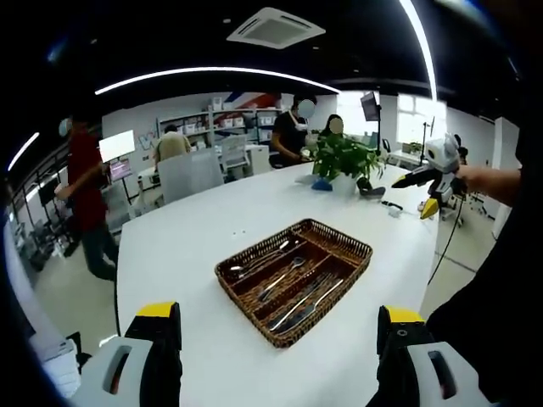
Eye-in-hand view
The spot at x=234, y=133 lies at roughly 463 cm from the camera.
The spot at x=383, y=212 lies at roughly 72 cm from the camera.
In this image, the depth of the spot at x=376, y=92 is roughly 386 cm.
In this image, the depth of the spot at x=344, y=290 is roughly 37 cm.
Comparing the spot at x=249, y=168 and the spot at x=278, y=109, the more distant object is the spot at x=278, y=109.
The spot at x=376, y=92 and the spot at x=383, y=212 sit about 550 cm from each other.
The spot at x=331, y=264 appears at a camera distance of 45 cm.
